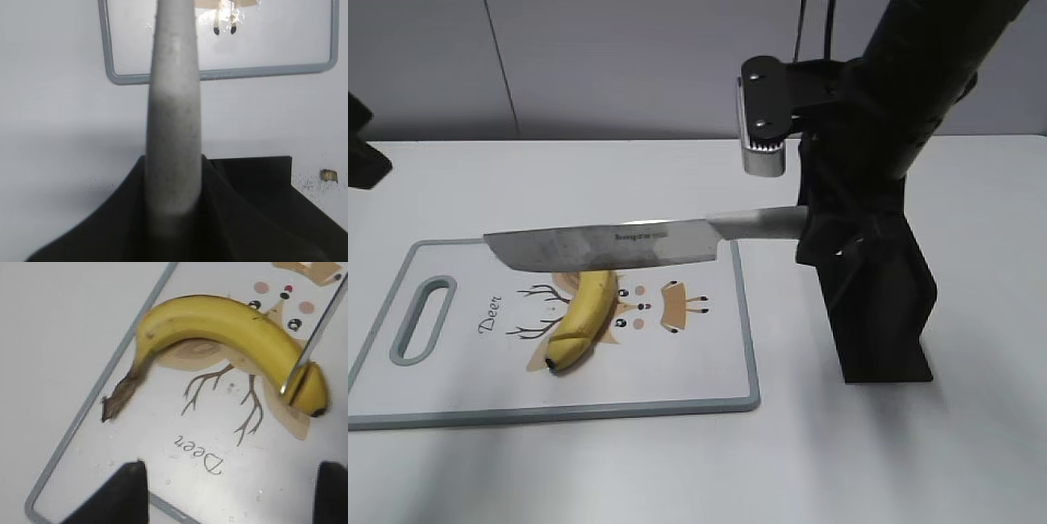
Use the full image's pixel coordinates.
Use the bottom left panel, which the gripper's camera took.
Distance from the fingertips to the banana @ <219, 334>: 24.9 cm.
